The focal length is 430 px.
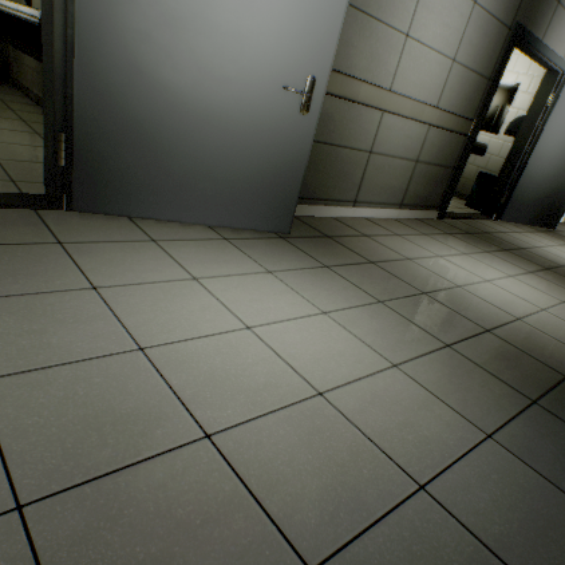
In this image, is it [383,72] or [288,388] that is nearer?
[288,388]

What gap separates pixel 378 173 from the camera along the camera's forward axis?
4395 millimetres

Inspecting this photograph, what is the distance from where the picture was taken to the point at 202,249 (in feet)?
8.82

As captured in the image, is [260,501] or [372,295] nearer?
[260,501]

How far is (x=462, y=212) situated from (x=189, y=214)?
4982 millimetres

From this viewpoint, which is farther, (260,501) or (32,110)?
(32,110)

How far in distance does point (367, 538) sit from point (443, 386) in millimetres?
968

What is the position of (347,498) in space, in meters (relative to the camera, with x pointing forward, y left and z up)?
(1.22, -0.20, -0.65)

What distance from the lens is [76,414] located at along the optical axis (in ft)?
4.26

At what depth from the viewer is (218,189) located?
292 cm

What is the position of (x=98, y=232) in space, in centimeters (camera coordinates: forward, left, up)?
(255, 104, 27)

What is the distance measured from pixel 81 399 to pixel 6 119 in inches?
164

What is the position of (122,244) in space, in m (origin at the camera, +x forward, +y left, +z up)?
(2.48, 0.88, 0.20)

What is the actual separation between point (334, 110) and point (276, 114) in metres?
1.03

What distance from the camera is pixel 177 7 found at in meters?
2.40

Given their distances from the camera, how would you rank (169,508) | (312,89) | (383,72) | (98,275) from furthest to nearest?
1. (383,72)
2. (312,89)
3. (98,275)
4. (169,508)

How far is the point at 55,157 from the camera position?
2.58 metres

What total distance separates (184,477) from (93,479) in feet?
0.75

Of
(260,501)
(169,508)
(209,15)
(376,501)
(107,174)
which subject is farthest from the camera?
(107,174)

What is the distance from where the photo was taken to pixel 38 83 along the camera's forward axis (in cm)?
550

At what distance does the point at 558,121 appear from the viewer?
6.03 meters

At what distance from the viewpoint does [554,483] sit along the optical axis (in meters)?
1.46

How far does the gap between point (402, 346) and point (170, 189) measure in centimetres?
173
